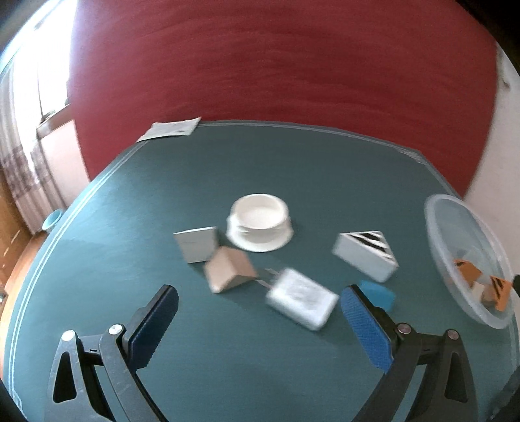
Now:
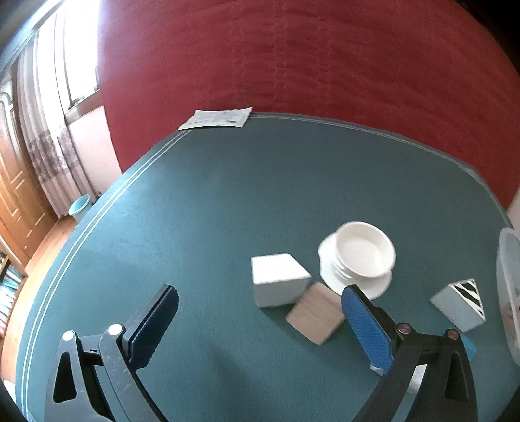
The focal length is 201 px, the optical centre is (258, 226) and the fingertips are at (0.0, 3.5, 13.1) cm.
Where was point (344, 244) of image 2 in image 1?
[244, 209]
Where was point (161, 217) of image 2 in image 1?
[121, 209]
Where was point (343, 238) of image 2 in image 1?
[243, 205]
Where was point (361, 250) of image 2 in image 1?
[259, 212]
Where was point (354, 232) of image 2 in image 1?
[253, 201]
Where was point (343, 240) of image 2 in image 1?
[243, 206]
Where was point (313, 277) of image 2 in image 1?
[221, 235]
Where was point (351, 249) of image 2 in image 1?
[250, 213]
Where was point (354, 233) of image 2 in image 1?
[253, 201]
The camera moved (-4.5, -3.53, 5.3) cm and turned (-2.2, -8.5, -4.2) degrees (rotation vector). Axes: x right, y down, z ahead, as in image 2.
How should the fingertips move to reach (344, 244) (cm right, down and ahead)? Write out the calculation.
Same point in image 1: (244, 209)
Lens distortion: small
Without the rotation = (244, 209) rotated by (2.2, 8.5, 4.2) degrees = (275, 201)
Disparity in x = 275 − 344 = -69 px
Pixels from centre = 275 − 258 = 17 px
Depth = (focal length × move right − pixels from centre × move ahead) ÷ disparity = (201 × (-4.5) − 17 × 5.3) ÷ (-69) = (-904.5 − 90.1) ÷ (-69) = -994.6 ÷ (-69) = 14.4 cm
Right of the camera ≈ 6.6 cm
Down from the camera ≈ 1.4 cm
From the fingertips = (right, down, depth) − fingertips = (6.6, 1.4, 14.4) − (0.0, 3.5, 13.1) = (6.6, -2.1, 1.3) cm
Between the fingers? no
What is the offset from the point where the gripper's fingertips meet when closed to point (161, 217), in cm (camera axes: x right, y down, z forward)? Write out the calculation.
Same point in image 1: (121, 209)
Lens distortion: too large to triangulate
Depth ≈ 19.4 cm
Right of the camera ≈ -10.3 cm
Down from the camera ≈ -1.0 cm
From the fingertips = (right, down, depth) − fingertips = (-10.3, -1.0, 19.4) − (0.0, 3.5, 13.1) = (-10.3, -4.5, 6.3) cm
Between the fingers? no
